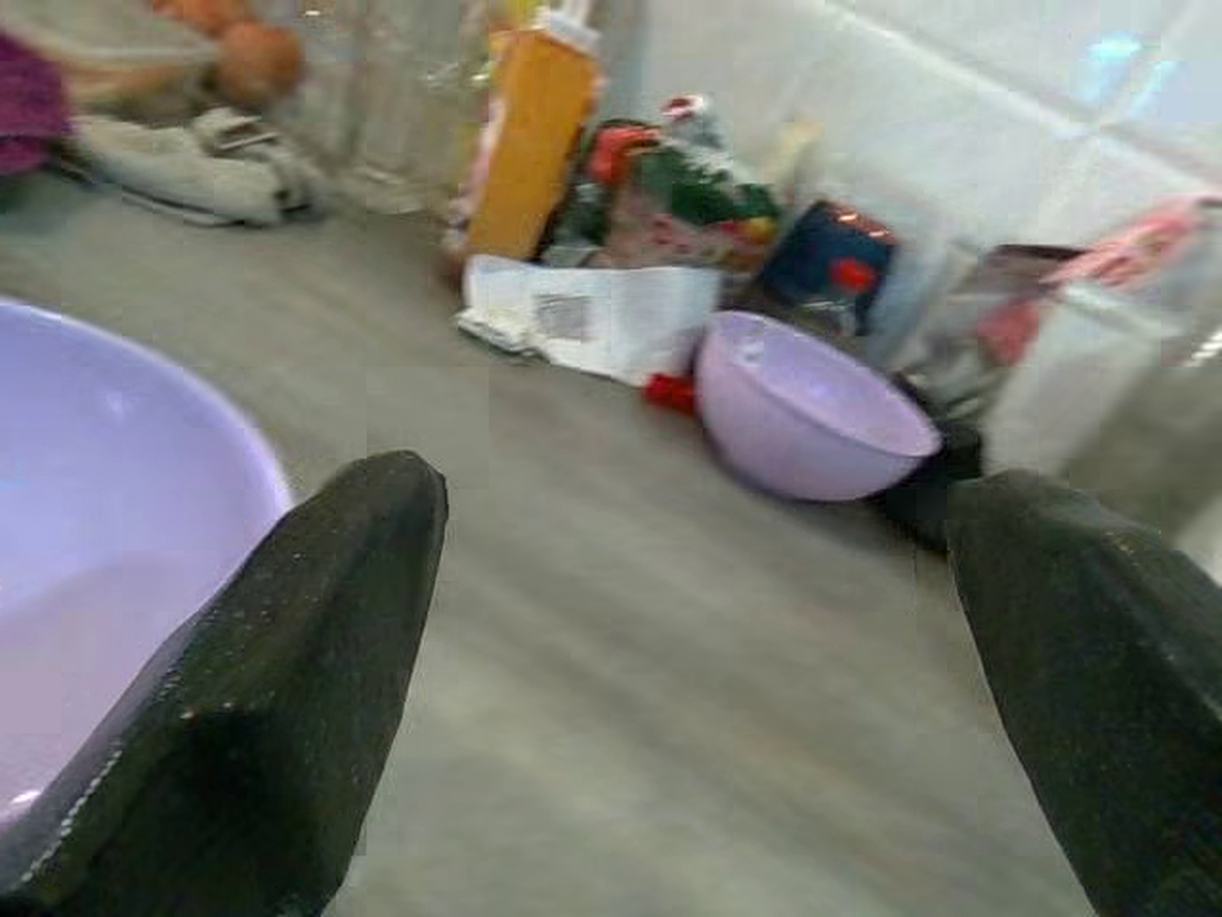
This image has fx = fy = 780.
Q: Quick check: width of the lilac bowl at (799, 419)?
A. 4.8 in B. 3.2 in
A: A
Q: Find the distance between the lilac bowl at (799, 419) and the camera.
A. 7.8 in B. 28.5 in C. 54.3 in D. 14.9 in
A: D
